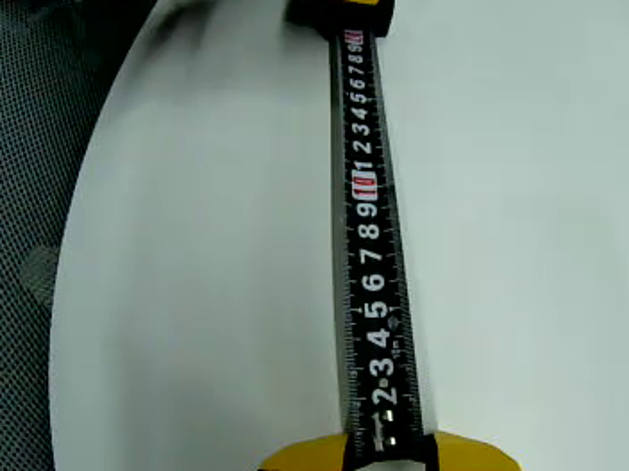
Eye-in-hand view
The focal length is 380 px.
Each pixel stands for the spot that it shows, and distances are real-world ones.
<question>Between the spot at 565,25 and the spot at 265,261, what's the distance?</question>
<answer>Roughly 0.22 m.</answer>
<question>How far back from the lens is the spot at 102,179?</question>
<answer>Roughly 0.19 m.</answer>
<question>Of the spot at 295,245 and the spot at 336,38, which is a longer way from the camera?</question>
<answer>The spot at 336,38.</answer>
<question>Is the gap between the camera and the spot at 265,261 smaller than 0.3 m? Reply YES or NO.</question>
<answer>YES.</answer>
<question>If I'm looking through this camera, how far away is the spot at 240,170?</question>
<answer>Roughly 0.17 m.</answer>
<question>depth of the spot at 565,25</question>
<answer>Roughly 0.17 m.</answer>
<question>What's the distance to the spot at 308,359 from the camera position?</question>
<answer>Roughly 0.14 m.</answer>
